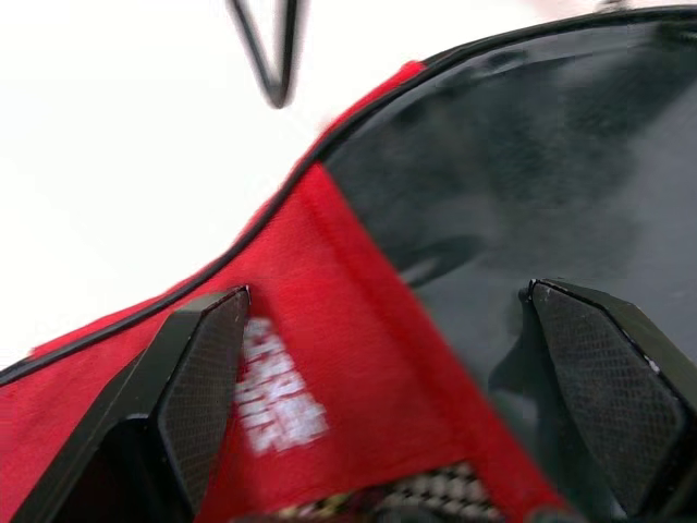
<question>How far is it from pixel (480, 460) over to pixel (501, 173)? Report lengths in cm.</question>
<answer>The segment joining pixel (480, 460) and pixel (501, 173) has a length of 6.9 centimetres.</answer>
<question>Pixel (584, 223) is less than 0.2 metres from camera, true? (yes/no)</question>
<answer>Yes.</answer>
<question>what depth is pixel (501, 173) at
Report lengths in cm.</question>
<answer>Pixel (501, 173) lies at roughly 11.1 centimetres from the camera.</answer>
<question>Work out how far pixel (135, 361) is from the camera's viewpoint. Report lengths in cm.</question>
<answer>Measured from the camera, pixel (135, 361) is 6.8 centimetres away.</answer>
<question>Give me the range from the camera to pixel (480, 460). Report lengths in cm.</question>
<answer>Pixel (480, 460) appears at a camera distance of 8.8 centimetres.</answer>
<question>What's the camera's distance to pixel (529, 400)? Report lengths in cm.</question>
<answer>Pixel (529, 400) is at a depth of 8.9 centimetres.</answer>
